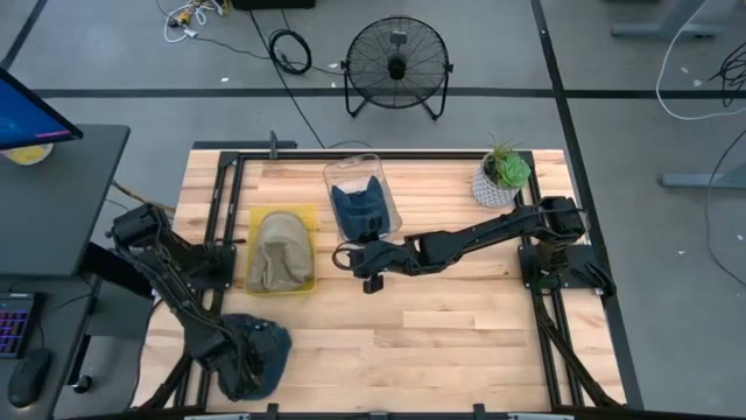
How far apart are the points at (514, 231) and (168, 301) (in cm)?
62.9
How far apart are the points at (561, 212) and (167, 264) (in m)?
0.716
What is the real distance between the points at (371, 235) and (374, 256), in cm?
12.3
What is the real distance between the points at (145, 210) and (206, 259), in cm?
25.5
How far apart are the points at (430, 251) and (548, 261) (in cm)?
34.6
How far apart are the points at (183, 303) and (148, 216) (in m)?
0.169
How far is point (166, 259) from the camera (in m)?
0.643
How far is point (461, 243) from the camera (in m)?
0.719
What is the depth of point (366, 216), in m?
0.832
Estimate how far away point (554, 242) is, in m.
0.680
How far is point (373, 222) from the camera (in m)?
0.832
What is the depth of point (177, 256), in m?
0.818
